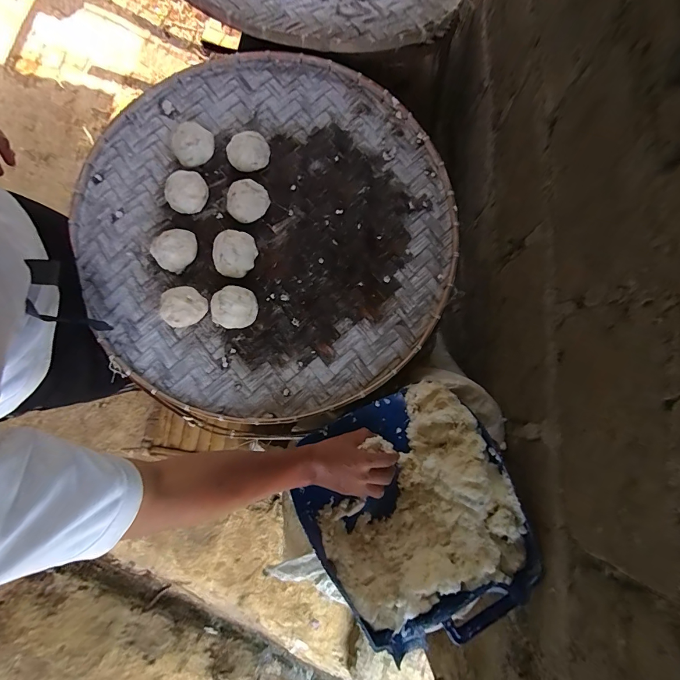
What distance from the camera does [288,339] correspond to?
635 mm

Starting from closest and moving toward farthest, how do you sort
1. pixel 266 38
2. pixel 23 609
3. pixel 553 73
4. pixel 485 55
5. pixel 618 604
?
1. pixel 618 604
2. pixel 553 73
3. pixel 266 38
4. pixel 485 55
5. pixel 23 609

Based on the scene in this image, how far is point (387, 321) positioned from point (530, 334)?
242 mm

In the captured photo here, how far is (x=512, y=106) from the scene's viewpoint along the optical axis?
2.336 ft

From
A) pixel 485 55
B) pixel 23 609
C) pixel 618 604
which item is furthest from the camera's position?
pixel 23 609

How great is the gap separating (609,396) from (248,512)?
1136mm

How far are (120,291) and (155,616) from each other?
3.996 feet

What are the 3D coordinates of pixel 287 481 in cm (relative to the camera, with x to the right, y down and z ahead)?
(-7.2, 19.4, 48.3)

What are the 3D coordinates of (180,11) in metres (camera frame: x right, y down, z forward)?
(-0.691, -1.421, 1.517)

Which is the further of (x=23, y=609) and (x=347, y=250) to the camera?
(x=23, y=609)

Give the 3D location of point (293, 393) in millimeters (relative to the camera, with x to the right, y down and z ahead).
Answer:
(-82, 96, 623)

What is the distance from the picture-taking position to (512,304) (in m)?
0.667

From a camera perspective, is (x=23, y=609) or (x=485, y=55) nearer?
(x=485, y=55)

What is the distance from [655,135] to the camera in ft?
1.232

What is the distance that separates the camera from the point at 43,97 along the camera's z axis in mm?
1429

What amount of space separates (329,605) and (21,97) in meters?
2.253

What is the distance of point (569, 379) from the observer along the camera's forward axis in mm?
482

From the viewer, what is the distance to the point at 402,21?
0.770 metres

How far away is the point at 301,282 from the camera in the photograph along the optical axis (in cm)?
64.8

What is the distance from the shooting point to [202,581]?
1.207 m

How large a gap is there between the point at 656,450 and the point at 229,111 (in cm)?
86.4

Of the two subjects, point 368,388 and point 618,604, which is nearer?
point 618,604

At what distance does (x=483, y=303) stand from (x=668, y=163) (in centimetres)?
43.6
